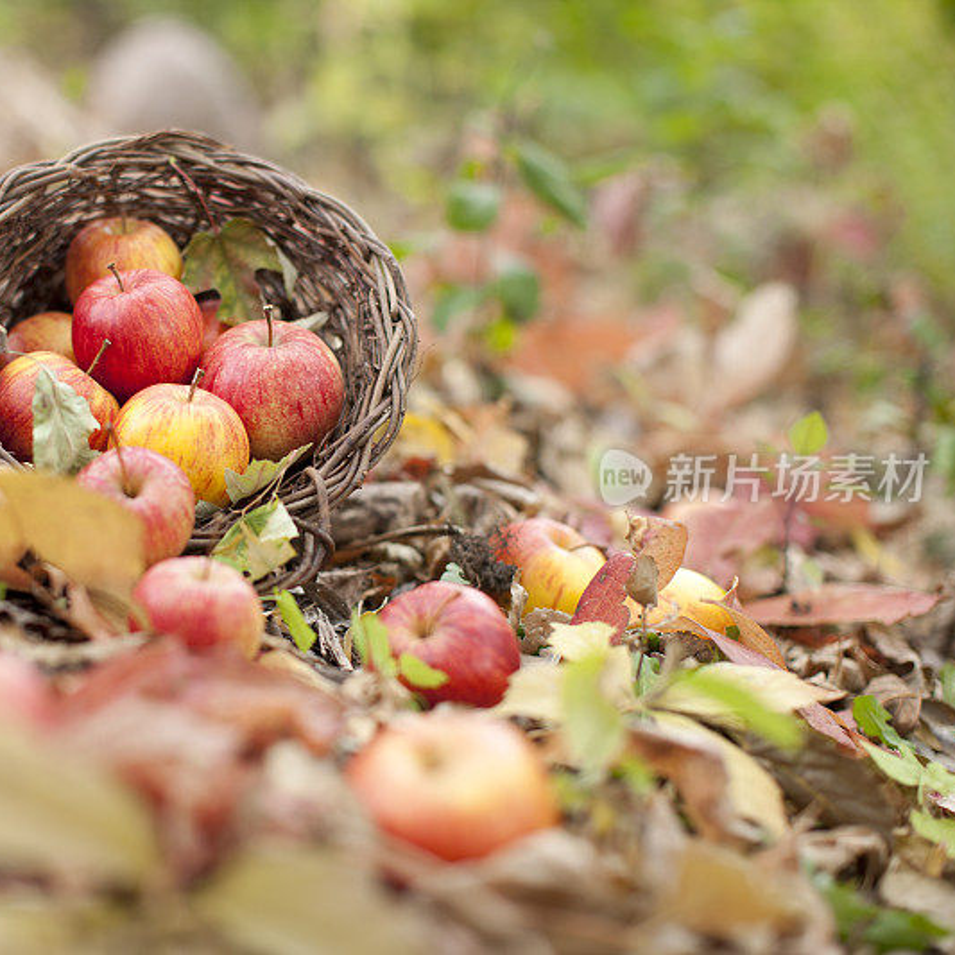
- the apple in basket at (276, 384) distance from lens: 704mm
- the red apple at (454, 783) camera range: 478mm
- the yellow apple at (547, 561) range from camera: 714mm
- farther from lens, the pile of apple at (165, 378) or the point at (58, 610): The pile of apple at (165, 378)
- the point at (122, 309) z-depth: 710mm
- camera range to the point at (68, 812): 416mm
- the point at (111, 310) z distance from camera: 711mm
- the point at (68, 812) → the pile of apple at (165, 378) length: 351mm
